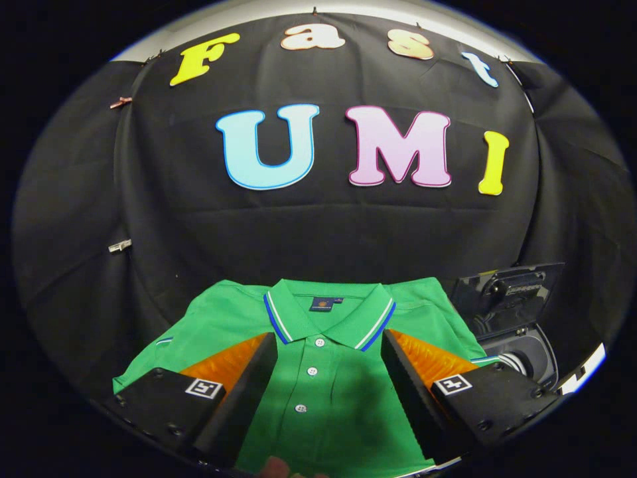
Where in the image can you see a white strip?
[596,361]

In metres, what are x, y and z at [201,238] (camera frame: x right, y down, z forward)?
(-0.455, -0.006, 0.741)

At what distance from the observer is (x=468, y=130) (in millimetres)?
552

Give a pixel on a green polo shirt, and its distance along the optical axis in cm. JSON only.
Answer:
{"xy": [324, 385], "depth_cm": 12.7}

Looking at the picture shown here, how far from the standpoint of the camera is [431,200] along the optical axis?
0.682 m

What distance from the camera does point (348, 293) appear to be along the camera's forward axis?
0.773 feet

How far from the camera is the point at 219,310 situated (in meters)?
0.222

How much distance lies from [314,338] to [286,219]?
58.0cm

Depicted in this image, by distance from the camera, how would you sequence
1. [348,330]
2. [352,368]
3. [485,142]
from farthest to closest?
[485,142] → [348,330] → [352,368]

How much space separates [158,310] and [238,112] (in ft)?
3.497

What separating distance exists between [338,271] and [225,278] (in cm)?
46.2

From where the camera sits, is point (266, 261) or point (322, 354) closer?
point (322, 354)

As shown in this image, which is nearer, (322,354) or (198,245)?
(322,354)

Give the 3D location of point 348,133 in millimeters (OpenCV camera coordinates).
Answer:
(90, -386, 600)

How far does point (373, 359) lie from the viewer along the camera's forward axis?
147 millimetres

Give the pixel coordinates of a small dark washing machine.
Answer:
(523, 352)

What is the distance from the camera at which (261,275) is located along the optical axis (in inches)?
31.72

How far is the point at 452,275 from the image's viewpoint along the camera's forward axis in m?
0.800

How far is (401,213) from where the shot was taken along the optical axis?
0.708 m

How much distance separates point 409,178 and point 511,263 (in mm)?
794
